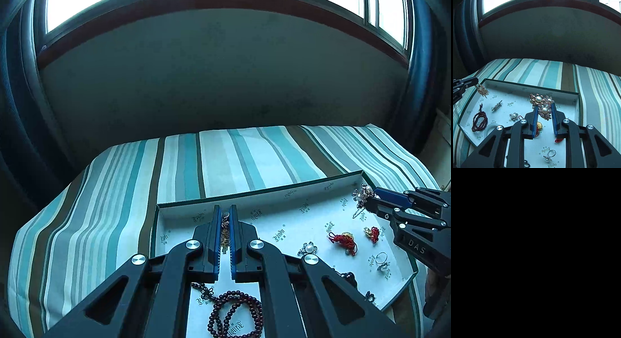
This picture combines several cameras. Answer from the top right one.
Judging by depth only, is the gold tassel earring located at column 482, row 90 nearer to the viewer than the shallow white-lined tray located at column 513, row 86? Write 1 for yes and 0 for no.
1
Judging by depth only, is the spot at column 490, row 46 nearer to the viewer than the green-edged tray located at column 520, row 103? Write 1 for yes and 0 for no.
0
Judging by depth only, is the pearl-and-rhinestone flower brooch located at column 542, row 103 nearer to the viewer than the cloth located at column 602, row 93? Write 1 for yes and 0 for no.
1
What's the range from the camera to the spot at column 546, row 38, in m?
0.507 metres
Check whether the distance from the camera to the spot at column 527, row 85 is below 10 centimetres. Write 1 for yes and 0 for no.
0
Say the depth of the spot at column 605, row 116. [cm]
14.3 centimetres
